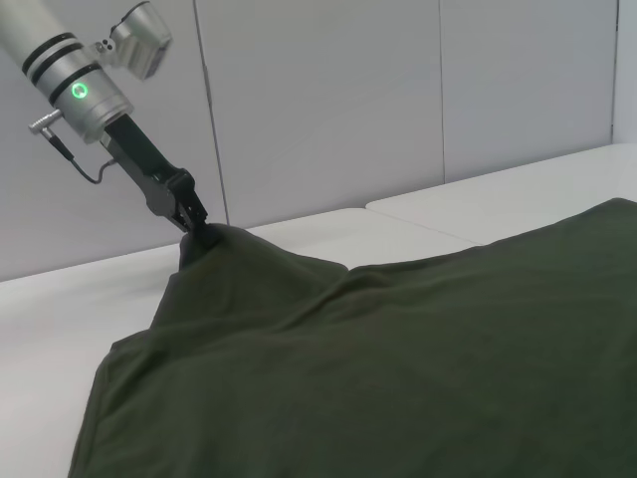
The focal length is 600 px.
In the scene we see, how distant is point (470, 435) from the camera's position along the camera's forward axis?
1.116ft

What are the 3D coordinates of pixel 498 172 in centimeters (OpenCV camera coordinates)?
(29.7, -11.6, 103.6)

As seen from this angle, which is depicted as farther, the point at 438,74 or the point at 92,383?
the point at 438,74

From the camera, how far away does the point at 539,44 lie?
3.341ft

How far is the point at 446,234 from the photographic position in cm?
72.8

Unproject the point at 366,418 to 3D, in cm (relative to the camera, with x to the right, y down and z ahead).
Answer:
(2.5, 10.8, 36.6)

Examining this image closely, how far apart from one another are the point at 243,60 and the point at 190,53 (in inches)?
2.77

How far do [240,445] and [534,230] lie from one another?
45.9cm

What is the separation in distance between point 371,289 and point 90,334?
261 mm

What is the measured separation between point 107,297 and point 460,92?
63.3 centimetres

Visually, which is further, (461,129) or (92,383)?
(461,129)

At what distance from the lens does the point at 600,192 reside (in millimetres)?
838

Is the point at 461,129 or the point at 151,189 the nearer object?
the point at 151,189

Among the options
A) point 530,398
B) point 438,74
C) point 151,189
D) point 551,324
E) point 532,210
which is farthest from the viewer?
point 438,74

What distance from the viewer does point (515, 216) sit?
771 millimetres

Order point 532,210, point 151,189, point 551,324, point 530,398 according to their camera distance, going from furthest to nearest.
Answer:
point 532,210, point 151,189, point 551,324, point 530,398

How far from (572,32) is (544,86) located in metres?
0.10

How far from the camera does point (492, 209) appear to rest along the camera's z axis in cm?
81.5

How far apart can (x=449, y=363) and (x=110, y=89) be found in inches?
16.24

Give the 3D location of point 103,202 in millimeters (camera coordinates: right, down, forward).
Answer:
(-281, -48, 768)

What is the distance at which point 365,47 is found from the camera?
2.887ft

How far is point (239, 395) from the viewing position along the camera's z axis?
1.326 feet

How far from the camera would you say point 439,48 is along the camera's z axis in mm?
936
